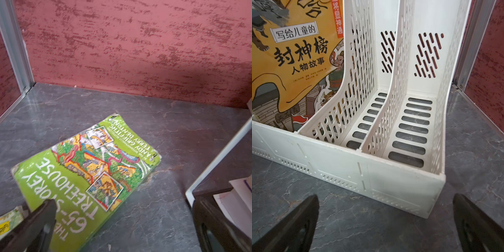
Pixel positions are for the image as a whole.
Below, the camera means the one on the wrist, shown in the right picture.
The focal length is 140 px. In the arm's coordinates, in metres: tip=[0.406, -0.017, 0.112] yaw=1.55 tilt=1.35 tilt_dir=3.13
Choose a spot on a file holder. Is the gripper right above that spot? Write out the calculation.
File holder: pixel (336, 156)
Spot straight below the gripper: (388, 246)
Error right in the picture ≈ -0.053 m
Error up in the picture ≈ 0.057 m
Picture right, in the arm's axes = (cos(yaw), sin(yaw)) = (cos(1.55), sin(1.55)) = (0.021, 1.000)
Picture up, in the arm's axes = (-sin(yaw), cos(yaw)) = (-1.000, 0.021)
Move = error right · picture right + error up · picture up = -0.053 · (0.021, 1.000) + 0.057 · (-1.000, 0.021) = (-0.058, -0.052) m
New position = tip + move = (0.406, -0.017) + (-0.058, -0.052) = (0.348, -0.069) m
Distance to move = √((-0.058)² + (-0.052)²) = 0.078 m
Lined up (within 0.02 m)? 0.078 ≥ 0.02, so no
